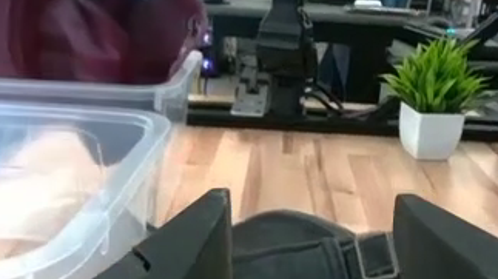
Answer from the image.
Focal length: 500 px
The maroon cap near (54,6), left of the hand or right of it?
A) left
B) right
A)
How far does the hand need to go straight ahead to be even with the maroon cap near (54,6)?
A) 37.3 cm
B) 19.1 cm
A)
